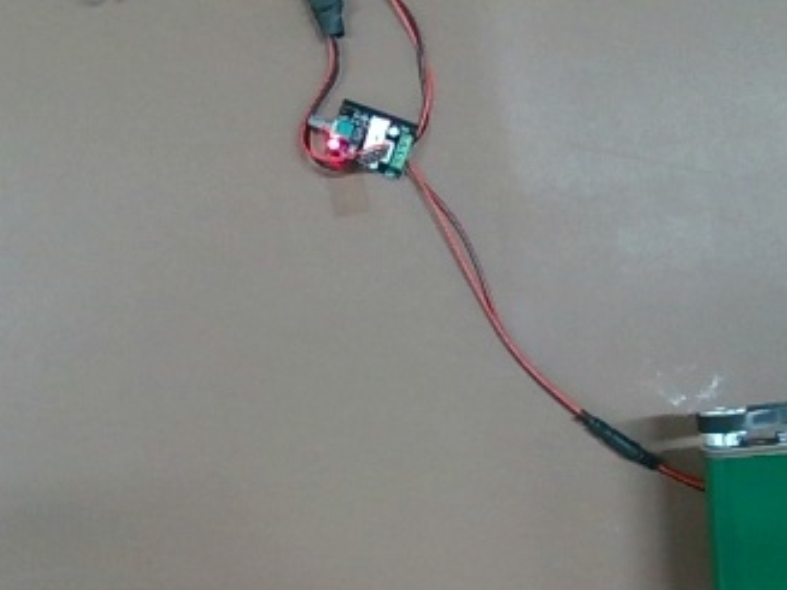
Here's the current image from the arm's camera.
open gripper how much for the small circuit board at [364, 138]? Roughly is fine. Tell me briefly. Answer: Just about 35 millimetres.
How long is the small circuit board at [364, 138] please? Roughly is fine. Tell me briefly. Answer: Probably 51 millimetres.
